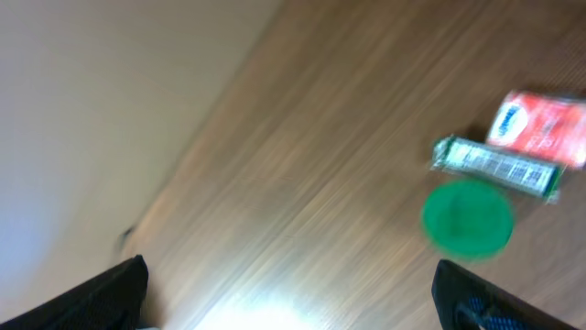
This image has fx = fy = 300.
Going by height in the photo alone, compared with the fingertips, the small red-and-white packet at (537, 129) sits higher.
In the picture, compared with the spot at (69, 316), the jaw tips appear higher.
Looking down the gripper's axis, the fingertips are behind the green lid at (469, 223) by 17.0 centimetres.
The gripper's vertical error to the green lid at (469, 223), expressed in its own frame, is 10.2 centimetres down.
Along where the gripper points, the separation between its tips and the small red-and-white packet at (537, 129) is 19.3 centimetres.
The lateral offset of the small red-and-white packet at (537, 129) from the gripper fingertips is 23.0 centimetres right.
